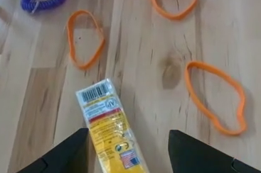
Measured from the camera, the yellow packet located at (x=113, y=133) is 20 centimetres away.
